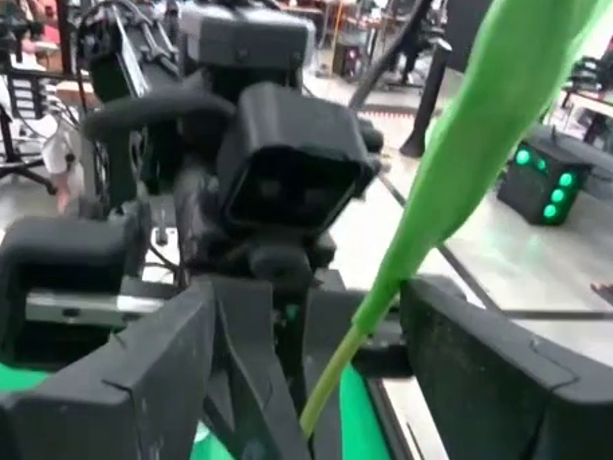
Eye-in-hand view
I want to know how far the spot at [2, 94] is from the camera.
2.047 m

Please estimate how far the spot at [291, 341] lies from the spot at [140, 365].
0.104 m

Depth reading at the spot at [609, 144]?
3.287 m

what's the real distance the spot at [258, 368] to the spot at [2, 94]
2.558 m

